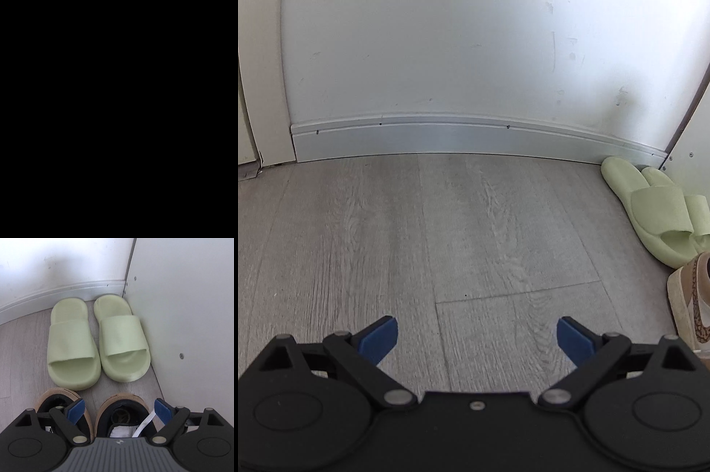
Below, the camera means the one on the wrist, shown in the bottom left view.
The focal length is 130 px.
- Depth estimate for the white cabinet panel seen at (201, 319), please.
- 15.1 cm
- Distance between the surface at (191, 422) and the white cabinet panel seen at (201, 319) please
- 13.8 cm
- Which is nearest the camera out of the surface at (191, 422) and the surface at (114, 282)?
- the surface at (191, 422)
- Can you tell me which is farther away, the surface at (200, 361) or the surface at (53, 306)?
- the surface at (53, 306)
- How far is the surface at (187, 332) from where the picture was taken?
- 18.2 cm
